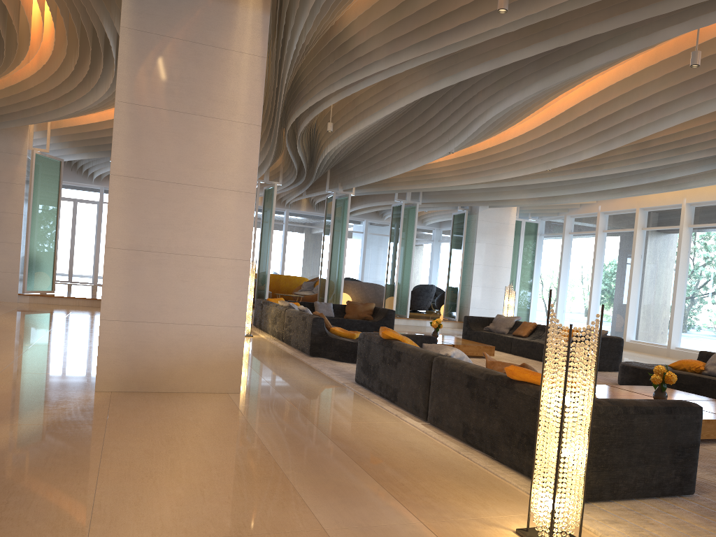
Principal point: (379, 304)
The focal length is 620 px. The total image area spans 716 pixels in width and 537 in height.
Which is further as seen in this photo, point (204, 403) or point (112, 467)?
point (204, 403)

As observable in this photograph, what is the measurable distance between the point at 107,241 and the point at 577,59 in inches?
194

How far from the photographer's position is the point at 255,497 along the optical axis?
10.5ft

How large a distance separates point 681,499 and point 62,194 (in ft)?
70.0

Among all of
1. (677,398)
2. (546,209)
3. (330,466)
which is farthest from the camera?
(546,209)

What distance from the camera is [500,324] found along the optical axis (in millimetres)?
12782

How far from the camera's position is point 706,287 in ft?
44.5

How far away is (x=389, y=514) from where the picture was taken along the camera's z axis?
3126mm

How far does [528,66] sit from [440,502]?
5.50 metres

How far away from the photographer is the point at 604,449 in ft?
11.5

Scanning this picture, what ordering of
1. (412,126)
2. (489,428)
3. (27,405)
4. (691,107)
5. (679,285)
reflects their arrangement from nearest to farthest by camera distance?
(489,428) < (27,405) < (691,107) < (412,126) < (679,285)

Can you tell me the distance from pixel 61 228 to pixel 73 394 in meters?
17.6

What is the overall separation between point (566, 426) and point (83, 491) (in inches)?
92.9

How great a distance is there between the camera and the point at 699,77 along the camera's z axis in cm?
712

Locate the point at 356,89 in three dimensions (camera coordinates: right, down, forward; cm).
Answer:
(-28, -268, 776)

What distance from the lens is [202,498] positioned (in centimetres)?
311

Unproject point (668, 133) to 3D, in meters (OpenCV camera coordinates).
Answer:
(4.52, -2.68, 9.70)

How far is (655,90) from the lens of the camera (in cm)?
760

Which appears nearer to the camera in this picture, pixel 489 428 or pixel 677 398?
pixel 489 428

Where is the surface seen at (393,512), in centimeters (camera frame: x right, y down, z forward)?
(7, 106, 315)

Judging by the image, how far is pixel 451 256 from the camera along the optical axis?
1859 centimetres

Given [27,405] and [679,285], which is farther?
[679,285]

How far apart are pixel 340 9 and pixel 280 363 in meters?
4.22
